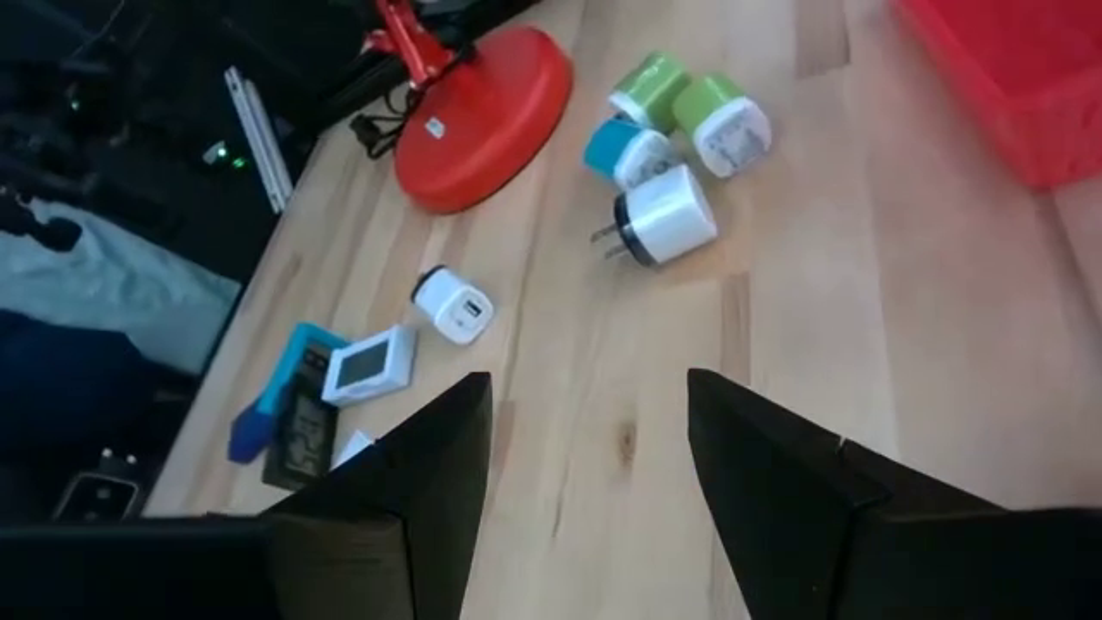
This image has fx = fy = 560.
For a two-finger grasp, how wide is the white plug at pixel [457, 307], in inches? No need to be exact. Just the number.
1
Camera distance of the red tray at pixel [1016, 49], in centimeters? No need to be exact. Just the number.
20
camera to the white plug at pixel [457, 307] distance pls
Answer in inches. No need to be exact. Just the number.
11
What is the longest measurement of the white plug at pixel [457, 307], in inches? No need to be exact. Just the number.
2
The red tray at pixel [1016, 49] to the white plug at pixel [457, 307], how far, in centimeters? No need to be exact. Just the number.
25
